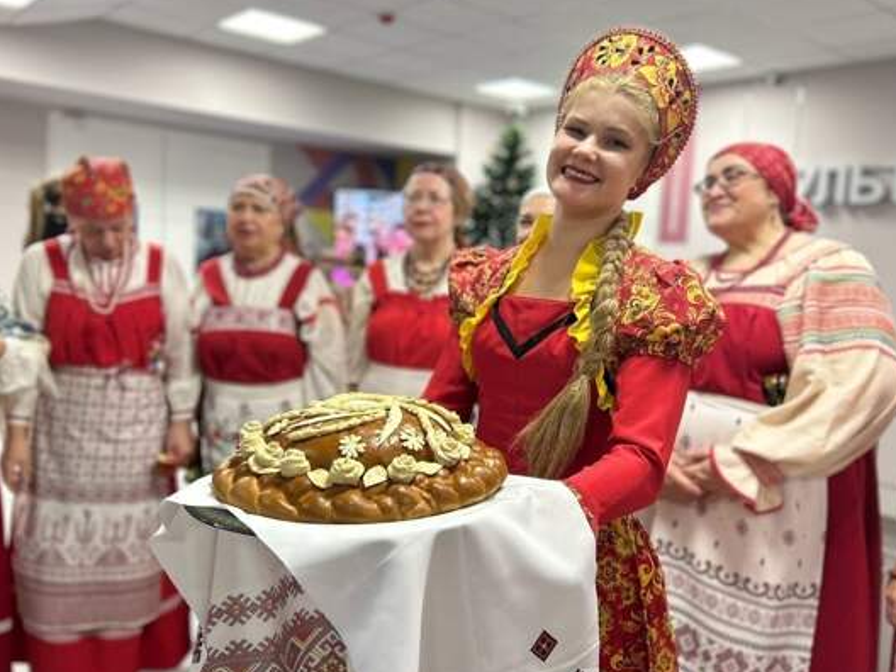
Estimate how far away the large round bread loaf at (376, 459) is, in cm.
103.5
